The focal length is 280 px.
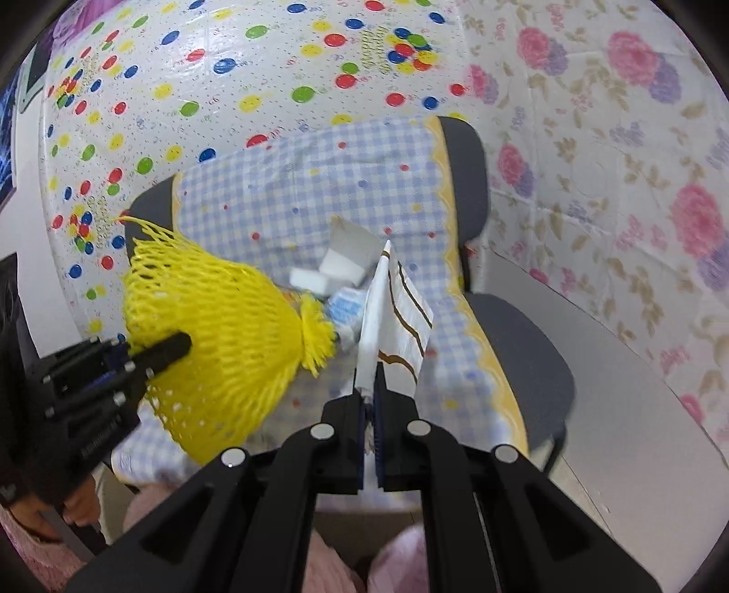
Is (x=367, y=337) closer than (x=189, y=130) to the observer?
Yes

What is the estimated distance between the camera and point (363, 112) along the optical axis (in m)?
0.540

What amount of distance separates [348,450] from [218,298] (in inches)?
6.22

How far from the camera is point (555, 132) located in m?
0.392

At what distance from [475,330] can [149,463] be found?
0.514 m

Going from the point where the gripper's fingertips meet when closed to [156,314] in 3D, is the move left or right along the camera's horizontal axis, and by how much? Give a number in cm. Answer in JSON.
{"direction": "left", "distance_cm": 13.7}

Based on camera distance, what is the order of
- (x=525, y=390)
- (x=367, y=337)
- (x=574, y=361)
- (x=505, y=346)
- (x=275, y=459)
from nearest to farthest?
(x=275, y=459) → (x=367, y=337) → (x=525, y=390) → (x=505, y=346) → (x=574, y=361)

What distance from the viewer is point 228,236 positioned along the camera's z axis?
1.609 ft

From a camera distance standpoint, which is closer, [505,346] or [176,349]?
[176,349]

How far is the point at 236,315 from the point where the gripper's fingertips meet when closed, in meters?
0.119

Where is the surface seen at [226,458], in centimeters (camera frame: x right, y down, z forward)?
(-3.7, 4.1, 6.2)

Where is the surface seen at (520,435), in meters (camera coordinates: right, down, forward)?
(0.164, 0.133, 0.240)

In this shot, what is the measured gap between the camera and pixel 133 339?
0.135 metres

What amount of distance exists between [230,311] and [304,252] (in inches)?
13.43

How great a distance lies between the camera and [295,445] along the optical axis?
6.9cm

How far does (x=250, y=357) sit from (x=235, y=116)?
58.3 cm

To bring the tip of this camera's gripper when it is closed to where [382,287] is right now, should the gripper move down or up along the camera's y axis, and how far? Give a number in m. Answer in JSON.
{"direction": "up", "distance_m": 0.047}

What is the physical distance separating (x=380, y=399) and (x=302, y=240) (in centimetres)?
45.5

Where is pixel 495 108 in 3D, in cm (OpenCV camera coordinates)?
(34.1, -51.4, 53.1)

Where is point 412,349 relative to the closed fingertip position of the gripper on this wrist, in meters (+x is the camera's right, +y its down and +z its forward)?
(0.026, -0.013, 0.029)

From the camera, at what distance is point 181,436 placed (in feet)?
0.493

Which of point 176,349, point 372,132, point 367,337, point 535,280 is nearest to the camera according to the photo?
point 367,337

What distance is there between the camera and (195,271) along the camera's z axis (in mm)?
178

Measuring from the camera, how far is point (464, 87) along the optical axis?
0.550 m

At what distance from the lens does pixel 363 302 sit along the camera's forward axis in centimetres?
44.0

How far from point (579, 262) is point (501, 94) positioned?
45.0 cm

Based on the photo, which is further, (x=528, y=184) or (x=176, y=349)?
(x=528, y=184)
